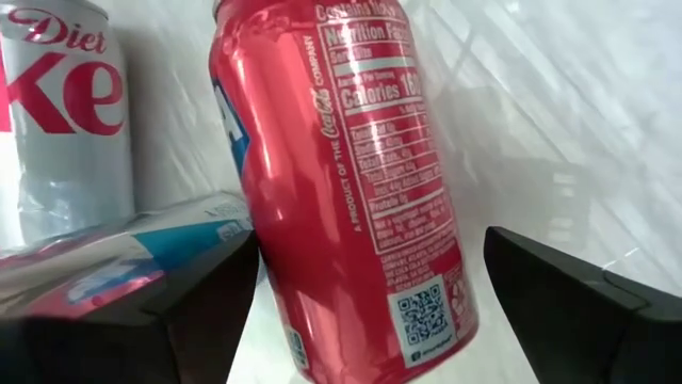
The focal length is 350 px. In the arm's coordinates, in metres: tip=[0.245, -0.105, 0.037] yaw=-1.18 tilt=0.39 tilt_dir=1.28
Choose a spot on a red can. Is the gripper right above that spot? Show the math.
Red can: pixel (341, 182)
Spot straight below the gripper: (372, 250)
Offset right in the picture ≈ -0.003 m
Offset up in the picture ≈ 0.023 m
Picture right, in the arm's axes = (cos(yaw), sin(yaw)) = (cos(-1.18), sin(-1.18)) = (0.381, -0.925)
Picture up, in the arm's axes = (-sin(yaw), cos(yaw)) = (0.925, 0.381)
Move = offset right × picture right + offset up × picture up = -0.003 × (0.381, -0.925) + 0.023 × (0.925, 0.381) = (0.020, 0.012) m
Goal = tip + move = (0.245, -0.105) + (0.020, 0.012) = (0.265, -0.093) m
Distance to move = √(0.020² + 0.012²) = 0.023 m
Lined up (within 0.02 m)? 0.023 ≥ 0.02, so no
